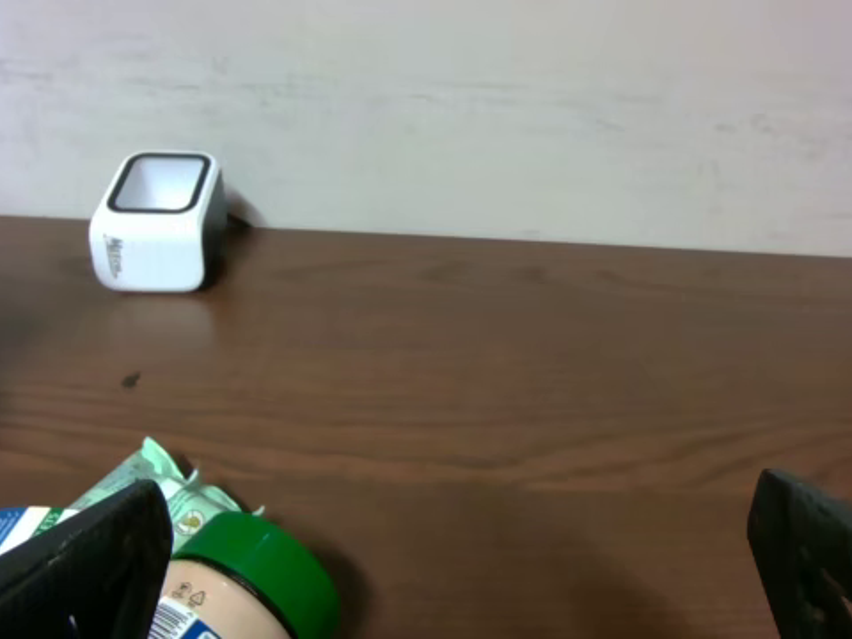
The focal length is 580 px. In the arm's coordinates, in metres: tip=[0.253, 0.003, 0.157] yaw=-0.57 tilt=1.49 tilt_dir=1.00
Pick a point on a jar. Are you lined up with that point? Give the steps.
Jar: at (247, 584)
Spot straight below the gripper: below the image
Error right in the image ≈ -0.064 m
Error up in the image ≈ 0.060 m
Image right, in the arm's axes = (cos(yaw), sin(yaw)) = (cos(-0.57), sin(-0.57)) = (0.842, -0.540)
Image up, in the arm's axes = (-sin(yaw), cos(yaw)) = (0.540, 0.842)
Move = error right × image right + error up × image up = -0.064 × (0.842, -0.540) + 0.060 × (0.540, 0.842) = (-0.021, 0.085) m
Goal = tip + move = (0.253, 0.003) + (-0.021, 0.085) = (0.232, 0.088) m
Length of the move = √((-0.021)² + 0.085²) = 0.088 m
Lined up (within 0.02 m)? 0.088 ≥ 0.02, so no
